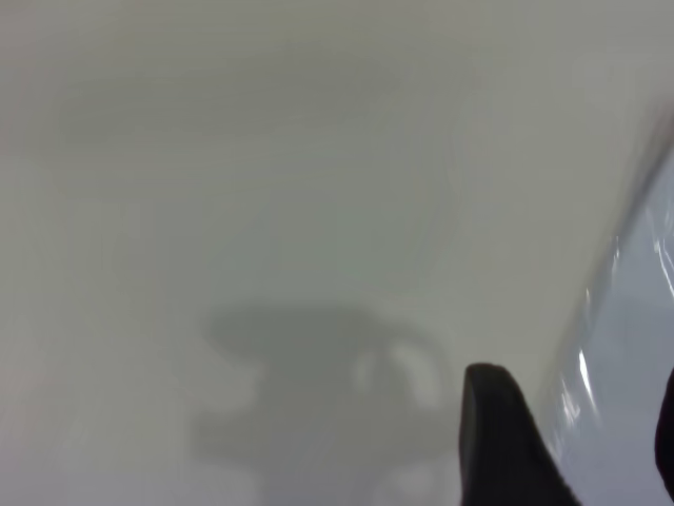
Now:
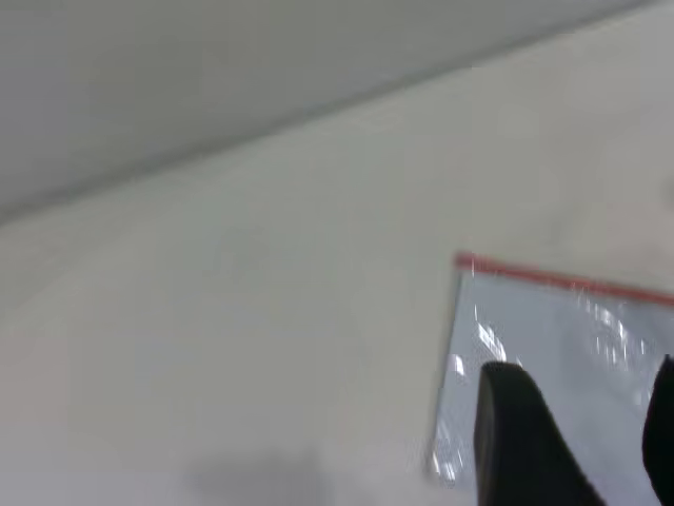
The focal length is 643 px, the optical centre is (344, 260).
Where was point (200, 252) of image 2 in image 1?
out of view
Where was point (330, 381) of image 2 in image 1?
[483, 204]
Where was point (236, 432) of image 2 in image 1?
[321, 236]
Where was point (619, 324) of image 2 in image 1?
out of view
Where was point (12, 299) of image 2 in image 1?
out of view
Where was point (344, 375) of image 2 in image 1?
[508, 203]
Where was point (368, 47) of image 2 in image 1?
out of view
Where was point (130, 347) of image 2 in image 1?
[195, 62]
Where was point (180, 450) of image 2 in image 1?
[233, 236]
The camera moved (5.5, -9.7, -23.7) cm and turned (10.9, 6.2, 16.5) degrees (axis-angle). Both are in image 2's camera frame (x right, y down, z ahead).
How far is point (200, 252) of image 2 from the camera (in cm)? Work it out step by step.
In image 1: out of view, so can't triangulate
Estimated depth ≈ 68.5 cm
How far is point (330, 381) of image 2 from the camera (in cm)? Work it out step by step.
In image 1: (483, 204)
Lens distortion: small
Without the rotation = (483, 204) rotated by (-10.9, -6.2, -16.5) degrees = (408, 298)
Disparity in y = 298 - 381 = -83 px
Pixels from centre = 298 - 260 = 38 px
Depth = (focal length × move down - pixels from centre × move ahead) / disparity = (643 × (-9.7) - 38 × (-23.7)) / (-83) = (-6237.1 - (-900.6)) / (-83) = -5336.5 / (-83) = 64.3 cm
